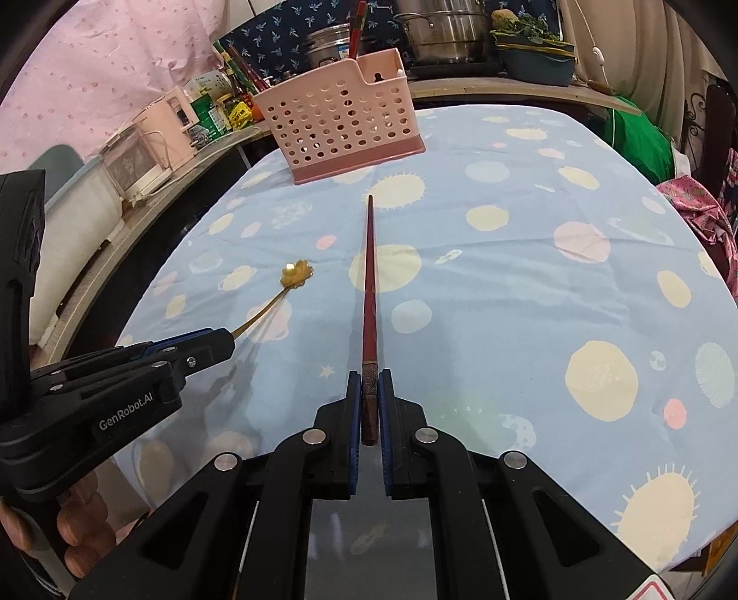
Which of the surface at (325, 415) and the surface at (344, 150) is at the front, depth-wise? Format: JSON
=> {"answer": "surface at (325, 415)"}
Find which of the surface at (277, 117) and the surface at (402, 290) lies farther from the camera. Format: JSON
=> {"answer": "surface at (277, 117)"}
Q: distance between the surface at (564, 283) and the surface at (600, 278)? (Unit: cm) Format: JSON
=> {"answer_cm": 3.1}
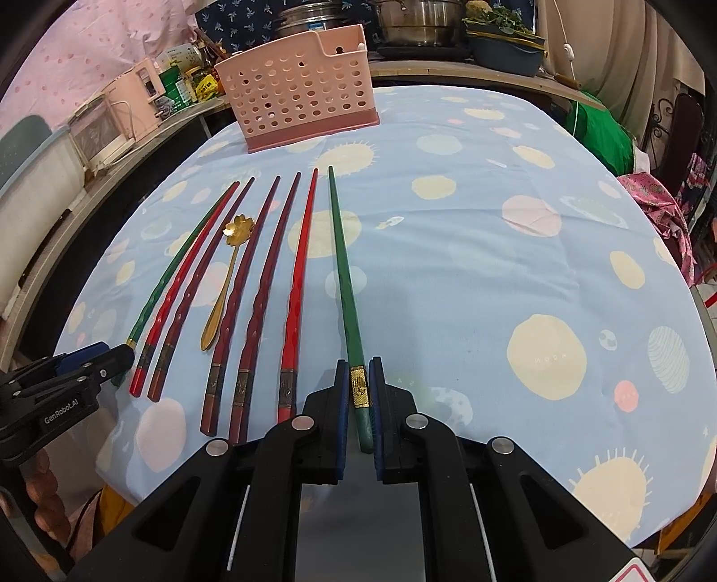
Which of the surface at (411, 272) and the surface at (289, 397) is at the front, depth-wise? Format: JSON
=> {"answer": "surface at (289, 397)"}
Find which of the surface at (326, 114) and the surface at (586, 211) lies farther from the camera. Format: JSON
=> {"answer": "surface at (326, 114)"}
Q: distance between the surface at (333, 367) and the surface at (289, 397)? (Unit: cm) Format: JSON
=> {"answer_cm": 2.6}
